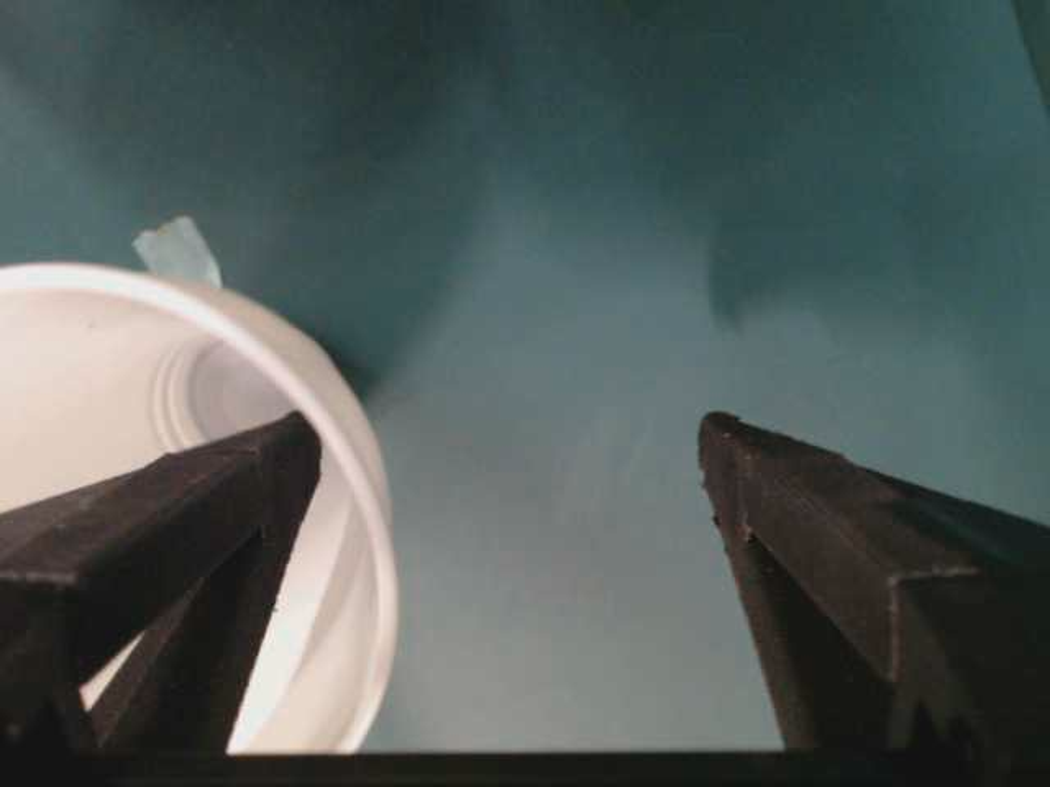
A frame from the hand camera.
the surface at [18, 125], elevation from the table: 0.0 centimetres
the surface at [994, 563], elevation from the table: 11.5 centimetres
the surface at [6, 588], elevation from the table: 12.2 centimetres
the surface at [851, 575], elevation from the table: 10.9 centimetres
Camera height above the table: 17.9 centimetres
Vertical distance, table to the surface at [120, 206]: 0.0 centimetres
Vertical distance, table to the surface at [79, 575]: 12.0 centimetres
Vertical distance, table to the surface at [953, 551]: 11.2 centimetres
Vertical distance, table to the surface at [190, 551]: 10.3 centimetres
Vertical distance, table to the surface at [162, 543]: 10.8 centimetres
